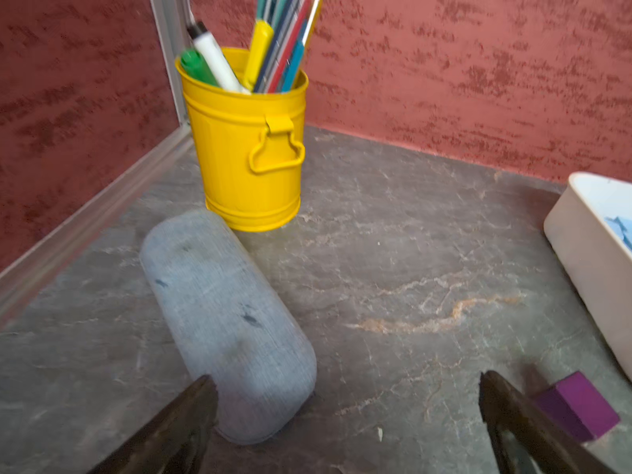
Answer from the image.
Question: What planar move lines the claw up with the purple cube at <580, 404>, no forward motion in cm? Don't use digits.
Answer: Right: fourteen centimetres and down: seven centimetres

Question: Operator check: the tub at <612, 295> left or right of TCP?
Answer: Right

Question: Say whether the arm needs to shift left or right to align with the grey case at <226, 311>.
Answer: Left

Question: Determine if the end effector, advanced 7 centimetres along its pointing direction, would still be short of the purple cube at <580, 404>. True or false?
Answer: False

